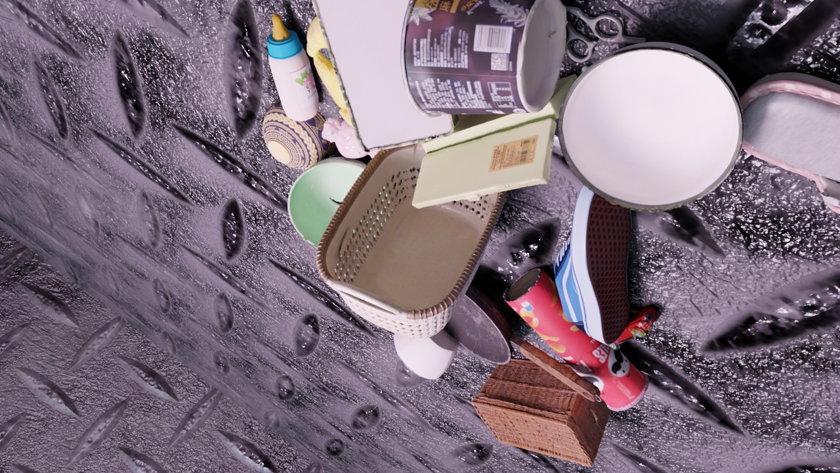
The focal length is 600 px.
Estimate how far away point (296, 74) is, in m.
0.765
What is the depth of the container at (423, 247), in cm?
75.3
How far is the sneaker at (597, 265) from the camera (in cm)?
73.1
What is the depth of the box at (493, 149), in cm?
64.2
